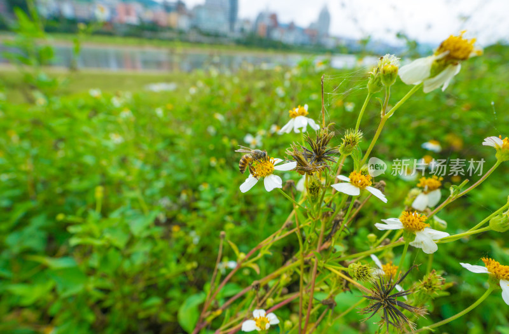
Could you estimate how far the white petal @ (439, 79) is from the camera, in millimeters?
98

Could you estimate how far the white daisy flower @ (439, 63) is from the camera, in millimeters?
97

Could you estimate how far point (389, 76) is from the camera, in millimeters?
112

